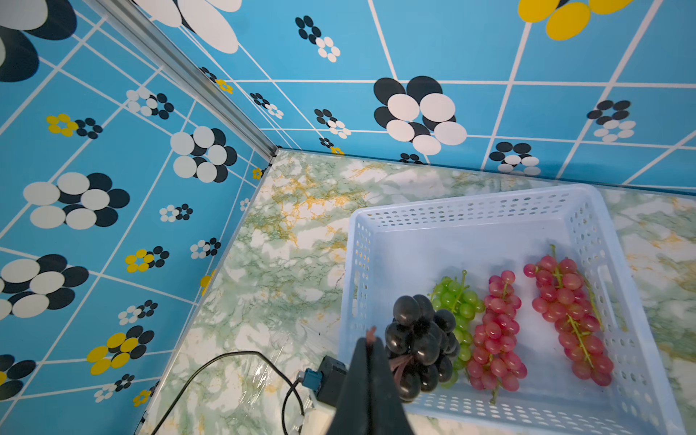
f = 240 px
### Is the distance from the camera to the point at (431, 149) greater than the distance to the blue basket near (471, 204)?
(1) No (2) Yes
2

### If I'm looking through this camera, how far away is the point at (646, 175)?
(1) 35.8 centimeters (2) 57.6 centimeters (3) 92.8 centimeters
1

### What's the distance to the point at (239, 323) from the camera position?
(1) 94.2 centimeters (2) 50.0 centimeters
2

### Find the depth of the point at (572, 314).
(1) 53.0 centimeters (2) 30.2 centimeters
2

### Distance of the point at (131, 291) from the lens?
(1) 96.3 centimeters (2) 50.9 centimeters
2

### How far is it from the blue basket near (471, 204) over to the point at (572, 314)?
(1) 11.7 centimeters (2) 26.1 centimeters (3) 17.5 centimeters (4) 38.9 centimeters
3

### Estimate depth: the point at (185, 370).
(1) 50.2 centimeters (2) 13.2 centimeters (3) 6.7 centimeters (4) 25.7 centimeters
1

